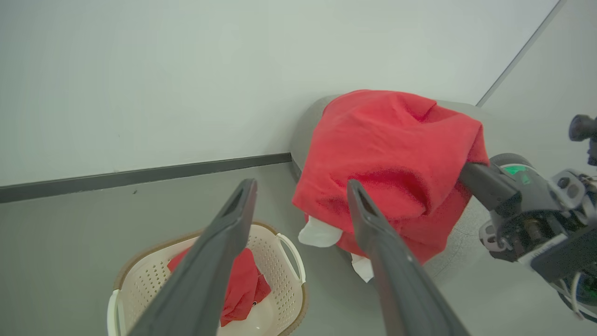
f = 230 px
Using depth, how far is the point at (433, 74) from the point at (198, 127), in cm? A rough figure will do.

94 centimetres

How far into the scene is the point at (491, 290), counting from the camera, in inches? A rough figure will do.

30 inches

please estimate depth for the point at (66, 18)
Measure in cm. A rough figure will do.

34 centimetres

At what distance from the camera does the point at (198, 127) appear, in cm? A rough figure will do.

60 centimetres

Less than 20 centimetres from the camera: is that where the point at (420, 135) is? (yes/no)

yes

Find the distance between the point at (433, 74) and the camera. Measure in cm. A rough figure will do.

92 centimetres

